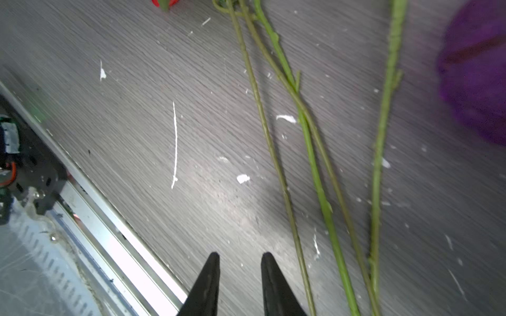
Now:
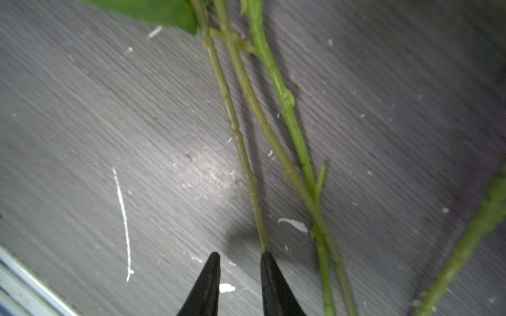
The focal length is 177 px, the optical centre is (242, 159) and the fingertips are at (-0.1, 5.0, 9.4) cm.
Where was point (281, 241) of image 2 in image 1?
[279, 132]
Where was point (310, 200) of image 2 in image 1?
[293, 91]
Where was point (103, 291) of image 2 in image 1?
[152, 202]
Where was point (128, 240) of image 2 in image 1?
[176, 153]
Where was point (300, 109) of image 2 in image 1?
[283, 47]
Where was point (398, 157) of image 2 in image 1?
[341, 64]
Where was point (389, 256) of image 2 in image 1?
[350, 129]
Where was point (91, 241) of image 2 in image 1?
[149, 159]
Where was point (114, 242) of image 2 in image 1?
[167, 156]
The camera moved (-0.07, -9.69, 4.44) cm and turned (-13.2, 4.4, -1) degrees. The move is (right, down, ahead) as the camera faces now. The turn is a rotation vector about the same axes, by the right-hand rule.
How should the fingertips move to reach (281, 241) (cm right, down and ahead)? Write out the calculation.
Same point in image 1: (279, 132)
Lens distortion: small
Corrected for the turn = (279, 132) rotated by (13.2, -4.4, 1) degrees = (268, 89)
Shift in y = 89 − 241 = -152 px
Pixels from centre = 89 − 159 = -70 px
Depth = (focal length × move down − pixels from centre × move ahead) ÷ shift = (177 × (-9.69) − (-70) × 4.44) ÷ (-152) = (-1715.13 − (-310.8)) ÷ (-152) = -1404.33 ÷ (-152) = 9.2 cm
Right of the camera ≈ 2.1 cm
Down from the camera ≈ 4.0 cm
From the fingertips = (right, down, depth) − fingertips = (2.1, 4.0, 9.2) − (-0.1, 5.0, 9.4) = (2.2, -1.0, -0.2) cm
Between the fingers? maybe
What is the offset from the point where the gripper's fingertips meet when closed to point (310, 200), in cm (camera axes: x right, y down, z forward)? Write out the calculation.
Same point in image 1: (293, 91)
Lens distortion: small
Corrected for the turn = (293, 91) rotated by (13.2, -4.4, 1) degrees = (286, 42)
Shift in y = 42 − 200 = -158 px
Pixels from centre = 42 − 159 = -117 px
Depth = (focal length × move down − pixels from centre × move ahead) ÷ shift = (177 × (-9.69) − (-117) × 4.44) ÷ (-158) = (-1715.13 − (-519.48)) ÷ (-158) = -1195.65 ÷ (-158) = 7.6 cm
Right of the camera = (x − centre x) × depth ÷ focal length = (310 − 242) × 7.6 ÷ 177 = 2.9 cm
Down from the camera = (y − centre y) × depth ÷ focal length = (200 − 159) × 7.6 ÷ 177 = 1.8 cm
From the fingertips = (right, down, depth) − fingertips = (2.9, 1.8, 7.6) − (-0.1, 5.0, 9.4) = (3.0, -3.2, -1.8) cm
Between the fingers? no
